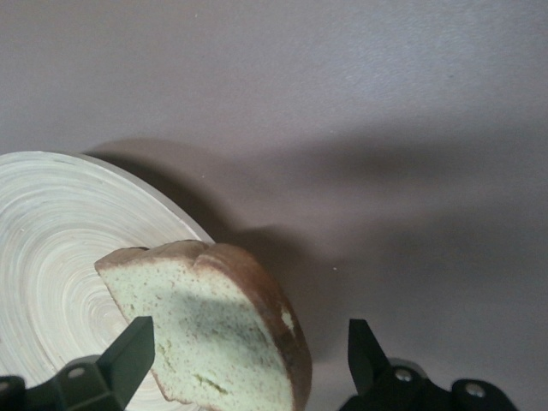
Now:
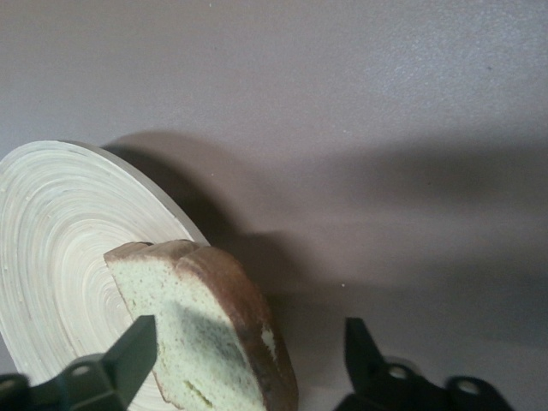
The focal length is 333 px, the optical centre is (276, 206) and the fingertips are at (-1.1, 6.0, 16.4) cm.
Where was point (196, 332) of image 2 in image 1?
[213, 324]
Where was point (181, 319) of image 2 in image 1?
[195, 314]
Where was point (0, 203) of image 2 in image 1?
out of view
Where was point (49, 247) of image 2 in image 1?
[21, 262]
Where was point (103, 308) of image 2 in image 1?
[87, 319]
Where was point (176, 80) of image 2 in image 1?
[162, 87]
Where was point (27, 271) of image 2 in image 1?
out of view
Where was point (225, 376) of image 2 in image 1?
[245, 360]
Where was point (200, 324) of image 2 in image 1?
[219, 315]
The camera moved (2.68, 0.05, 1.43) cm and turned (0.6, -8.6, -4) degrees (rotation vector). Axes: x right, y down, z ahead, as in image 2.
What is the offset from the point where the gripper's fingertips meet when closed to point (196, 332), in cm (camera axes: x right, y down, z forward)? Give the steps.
Same point in image 1: (213, 324)
Lens distortion: small
Corrected for the turn = (213, 324) rotated by (-0.6, 8.6, 4) degrees = (256, 323)
Disparity in x = 256 − 196 = 60 px
Pixels from centre = 256 − 276 = -20 px
Depth = (focal length × move right − pixels from centre × move ahead) ÷ disparity = (333 × 2.68 − (-20) × 1.43) ÷ 60 = (892.44 − (-28.6)) ÷ 60 = 921.04 ÷ 60 = 15.4 cm
Right of the camera = (x − centre x) × depth ÷ focal length = (196 − 276) × 15.4 ÷ 333 = -3.7 cm
Down from the camera = (y − centre y) × depth ÷ focal length = (332 − 206) × 15.4 ÷ 333 = 5.8 cm
Offset = (right, down, depth) − fingertips = (-3.7, 5.8, 15.4) − (-1.1, 6.0, 16.4) = (-2.6, -0.2, -1.0) cm
Would the fingertips close on that exact spot? maybe
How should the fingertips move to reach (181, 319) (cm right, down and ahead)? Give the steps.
Same point in image 1: (195, 314)
Lens distortion: small
Corrected for the turn = (195, 314) rotated by (-0.6, 8.6, 4) degrees = (239, 311)
Disparity in x = 239 − 181 = 58 px
Pixels from centre = 239 − 276 = -37 px
Depth = (focal length × move right − pixels from centre × move ahead) ÷ disparity = (333 × 2.68 − (-37) × 1.43) ÷ 58 = (892.44 − (-52.91)) ÷ 58 = 945.35 ÷ 58 = 16.3 cm
Right of the camera = (x − centre x) × depth ÷ focal length = (181 − 276) × 16.3 ÷ 333 = -4.7 cm
Down from the camera = (y − centre y) × depth ÷ focal length = (319 − 206) × 16.3 ÷ 333 = 5.5 cm
Offset = (right, down, depth) − fingertips = (-4.7, 5.5, 16.3) − (-1.1, 6.0, 16.4) = (-3.6, -0.5, -0.1) cm
Would the fingertips close on that exact spot? maybe
